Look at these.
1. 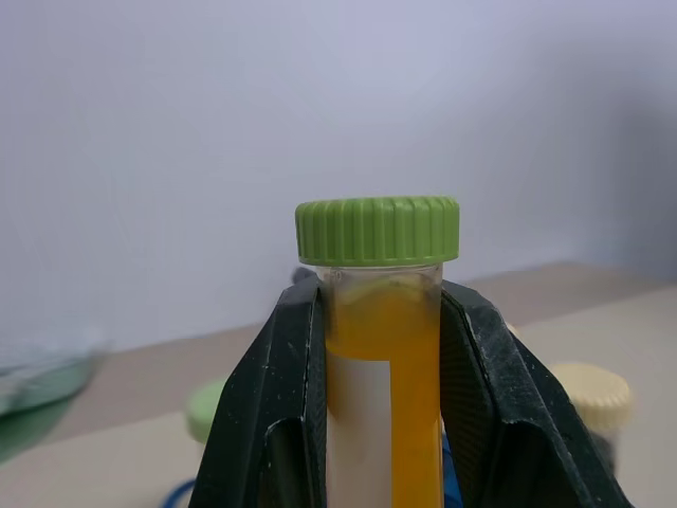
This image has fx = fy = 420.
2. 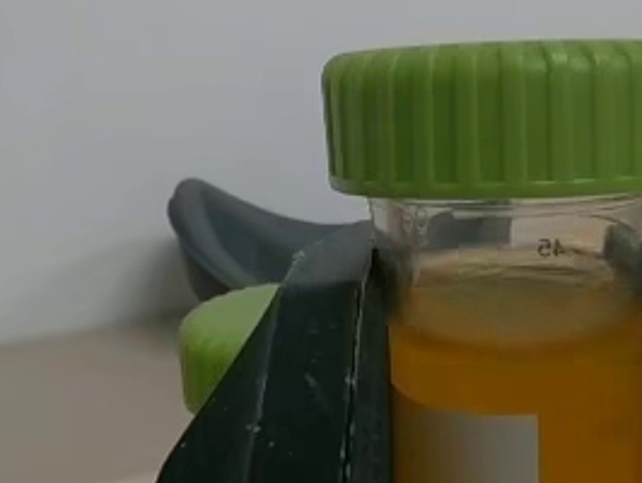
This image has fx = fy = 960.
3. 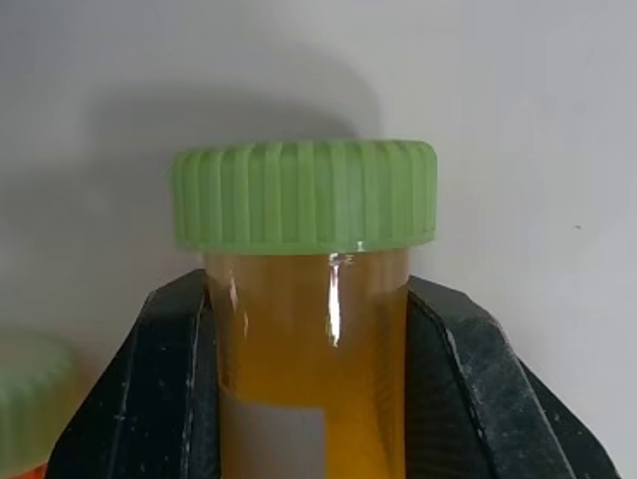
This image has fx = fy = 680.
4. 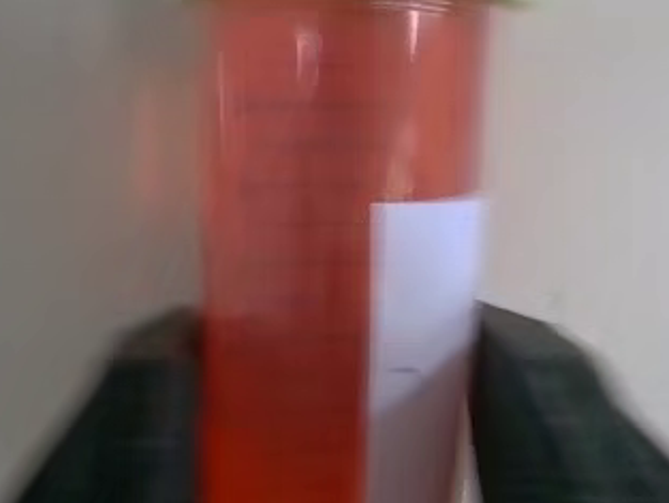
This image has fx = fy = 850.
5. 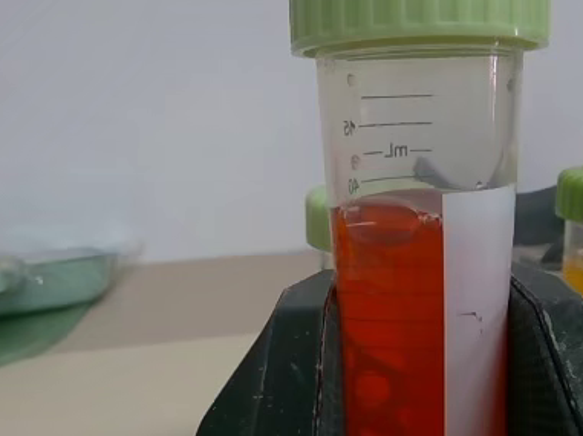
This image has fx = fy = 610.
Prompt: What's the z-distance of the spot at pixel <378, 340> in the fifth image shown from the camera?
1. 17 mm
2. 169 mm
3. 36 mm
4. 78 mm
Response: 4

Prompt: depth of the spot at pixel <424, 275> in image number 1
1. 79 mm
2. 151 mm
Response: 1

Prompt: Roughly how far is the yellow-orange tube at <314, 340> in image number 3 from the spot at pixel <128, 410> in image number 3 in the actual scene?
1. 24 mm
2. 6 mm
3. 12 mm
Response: 1

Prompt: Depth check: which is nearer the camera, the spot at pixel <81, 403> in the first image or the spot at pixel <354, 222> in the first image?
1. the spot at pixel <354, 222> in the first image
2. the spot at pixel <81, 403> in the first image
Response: 1

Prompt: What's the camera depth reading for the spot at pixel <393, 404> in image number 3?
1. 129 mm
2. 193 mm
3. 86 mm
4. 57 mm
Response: 3

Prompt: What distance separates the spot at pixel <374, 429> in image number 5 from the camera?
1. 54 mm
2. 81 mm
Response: 2

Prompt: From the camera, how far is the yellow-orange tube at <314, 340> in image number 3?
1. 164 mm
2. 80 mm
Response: 2

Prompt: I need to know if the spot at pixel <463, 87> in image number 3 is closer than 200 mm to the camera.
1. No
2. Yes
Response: 2

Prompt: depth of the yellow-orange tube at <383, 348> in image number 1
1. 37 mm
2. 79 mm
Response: 2

